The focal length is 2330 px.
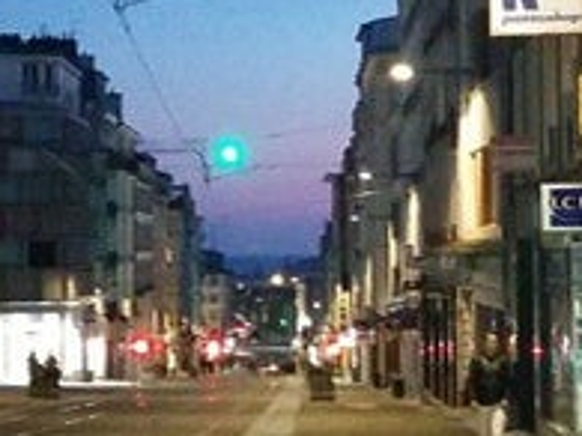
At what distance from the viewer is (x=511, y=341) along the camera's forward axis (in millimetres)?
37823

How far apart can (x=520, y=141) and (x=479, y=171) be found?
10.9 m

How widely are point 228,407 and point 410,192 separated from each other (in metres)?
26.4

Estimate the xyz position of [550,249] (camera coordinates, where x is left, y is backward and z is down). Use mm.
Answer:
(-3619, -33245, 435)

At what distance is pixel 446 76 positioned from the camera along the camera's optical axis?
182 feet

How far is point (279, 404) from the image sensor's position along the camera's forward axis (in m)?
55.4

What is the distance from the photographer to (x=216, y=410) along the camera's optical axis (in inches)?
1976

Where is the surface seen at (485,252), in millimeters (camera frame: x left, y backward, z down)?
(-3459, -42435, 611)

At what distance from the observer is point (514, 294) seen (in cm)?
3737

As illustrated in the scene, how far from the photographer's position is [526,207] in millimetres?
35862

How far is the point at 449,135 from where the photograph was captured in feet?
187

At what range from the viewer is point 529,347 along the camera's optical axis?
36361mm

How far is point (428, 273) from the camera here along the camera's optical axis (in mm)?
59758

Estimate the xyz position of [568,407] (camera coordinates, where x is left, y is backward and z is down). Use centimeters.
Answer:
(-379, -3265, 260)
